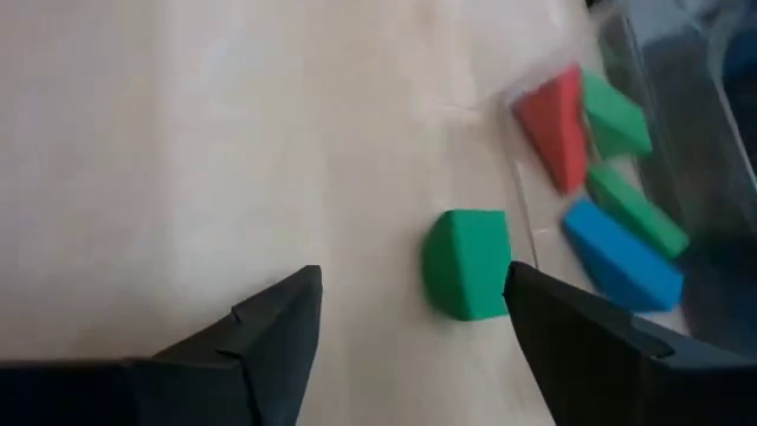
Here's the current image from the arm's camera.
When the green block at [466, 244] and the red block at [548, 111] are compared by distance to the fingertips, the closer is the green block.
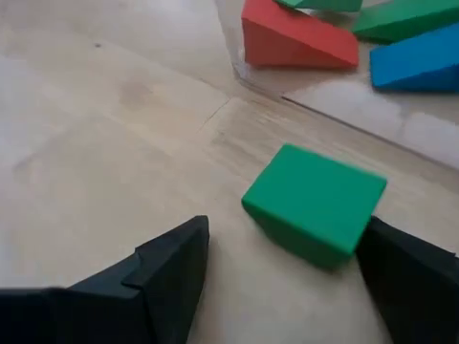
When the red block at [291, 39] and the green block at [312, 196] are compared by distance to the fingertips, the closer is the green block.
